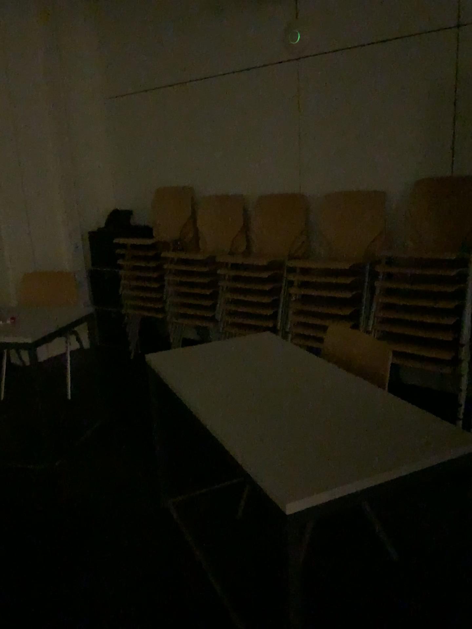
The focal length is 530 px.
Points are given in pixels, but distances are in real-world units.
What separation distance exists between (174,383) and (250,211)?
2185 millimetres

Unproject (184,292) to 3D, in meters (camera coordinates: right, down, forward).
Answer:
(-0.37, -0.11, 3.85)

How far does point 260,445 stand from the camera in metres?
1.43

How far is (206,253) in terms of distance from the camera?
3.85 meters

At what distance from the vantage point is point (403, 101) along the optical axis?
9.99 feet

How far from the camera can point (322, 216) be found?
3.50 metres

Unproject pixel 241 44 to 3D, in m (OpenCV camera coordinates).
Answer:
(0.04, -1.84, 3.67)

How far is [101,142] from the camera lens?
465 cm

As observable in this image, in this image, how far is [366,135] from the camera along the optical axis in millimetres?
3230

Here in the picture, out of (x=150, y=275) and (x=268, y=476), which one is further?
(x=150, y=275)

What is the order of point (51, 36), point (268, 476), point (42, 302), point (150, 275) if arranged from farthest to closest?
point (51, 36)
point (150, 275)
point (42, 302)
point (268, 476)

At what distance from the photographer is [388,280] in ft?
9.35

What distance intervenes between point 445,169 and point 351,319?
39.3 inches

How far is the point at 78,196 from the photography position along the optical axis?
4641 mm

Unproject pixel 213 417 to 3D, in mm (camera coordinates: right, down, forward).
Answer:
(-65, 339, 1618)

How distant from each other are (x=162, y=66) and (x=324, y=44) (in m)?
1.46

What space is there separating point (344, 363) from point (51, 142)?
11.1 feet

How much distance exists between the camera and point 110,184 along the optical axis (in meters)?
4.73

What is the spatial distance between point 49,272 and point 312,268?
80.1 inches

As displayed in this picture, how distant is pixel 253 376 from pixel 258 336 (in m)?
0.46

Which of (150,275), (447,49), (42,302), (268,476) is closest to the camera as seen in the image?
(268,476)

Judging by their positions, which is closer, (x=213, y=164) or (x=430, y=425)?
(x=430, y=425)

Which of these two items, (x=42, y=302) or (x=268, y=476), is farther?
(x=42, y=302)
